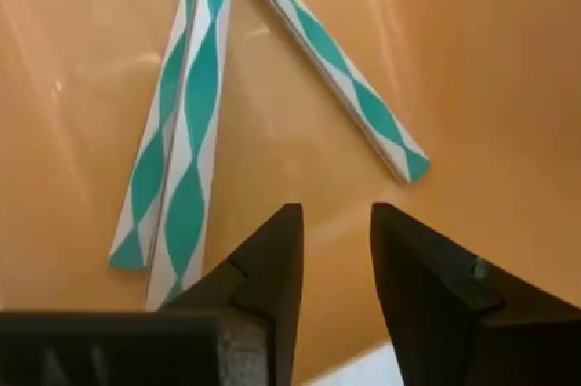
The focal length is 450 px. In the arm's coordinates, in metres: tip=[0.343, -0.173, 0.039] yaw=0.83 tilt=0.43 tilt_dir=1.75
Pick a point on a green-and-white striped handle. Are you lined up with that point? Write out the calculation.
Green-and-white striped handle: at (177, 258)
Spot straight below the gripper: (300, 199)
Error right in the image ≈ -0.038 m
Error up in the image ≈ -0.010 m
Image right, in the arm's axes = (cos(yaw), sin(yaw)) = (cos(0.83), sin(0.83)) = (0.675, 0.738)
Image up, in the arm's axes = (-sin(yaw), cos(yaw)) = (-0.738, 0.675)
Move = error right · image right + error up · image up = -0.038 · (0.675, 0.738) + (-0.010) · (-0.738, 0.675) = (-0.018, -0.035) m
New position = tip + move = (0.343, -0.173) + (-0.018, -0.035) = (0.325, -0.208) m
Length of the move = √((-0.018)² + (-0.035)²) = 0.039 m
Lined up (within 0.02 m)? 0.039 ≥ 0.02, so no
